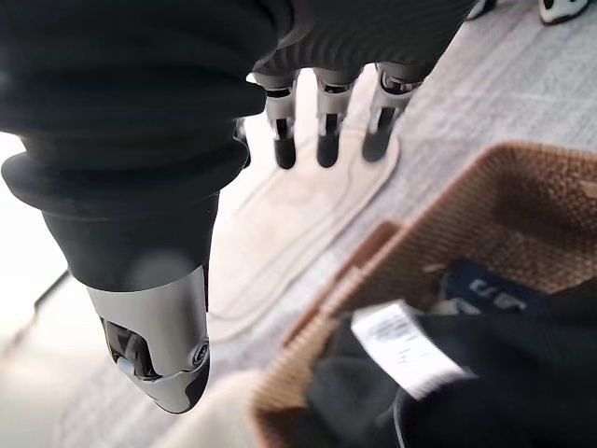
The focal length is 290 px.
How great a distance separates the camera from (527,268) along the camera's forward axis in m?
0.343

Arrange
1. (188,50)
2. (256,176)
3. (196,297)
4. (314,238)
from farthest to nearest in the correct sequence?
(256,176) > (314,238) > (196,297) > (188,50)

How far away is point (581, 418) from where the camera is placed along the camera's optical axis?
10.3 cm

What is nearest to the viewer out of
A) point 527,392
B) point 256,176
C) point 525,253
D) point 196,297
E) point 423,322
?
point 196,297

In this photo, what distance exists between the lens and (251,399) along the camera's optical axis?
0.304 meters

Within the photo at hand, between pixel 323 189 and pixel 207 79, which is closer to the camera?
pixel 207 79

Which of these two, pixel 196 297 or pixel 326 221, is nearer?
pixel 196 297

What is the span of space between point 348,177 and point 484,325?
0.690 m

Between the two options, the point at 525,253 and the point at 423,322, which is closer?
the point at 423,322

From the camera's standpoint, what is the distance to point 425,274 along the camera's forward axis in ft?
1.159

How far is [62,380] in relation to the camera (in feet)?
3.609

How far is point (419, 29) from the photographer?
82mm

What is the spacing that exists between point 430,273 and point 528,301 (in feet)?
0.309

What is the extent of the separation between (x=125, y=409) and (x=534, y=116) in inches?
46.35

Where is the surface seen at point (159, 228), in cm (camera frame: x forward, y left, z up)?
(5.7, 2.5, 0.1)

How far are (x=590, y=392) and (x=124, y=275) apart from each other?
16.1 centimetres

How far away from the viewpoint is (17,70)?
0.041 m

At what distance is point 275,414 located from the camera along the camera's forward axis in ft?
0.940

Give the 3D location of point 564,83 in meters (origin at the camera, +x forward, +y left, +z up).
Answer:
(0.560, -0.536, 0.293)

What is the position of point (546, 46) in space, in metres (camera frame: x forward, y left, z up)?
(0.629, -0.562, 0.411)

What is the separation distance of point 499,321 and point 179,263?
0.138m

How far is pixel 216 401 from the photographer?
31.5 centimetres

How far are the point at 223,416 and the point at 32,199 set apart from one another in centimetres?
31.0
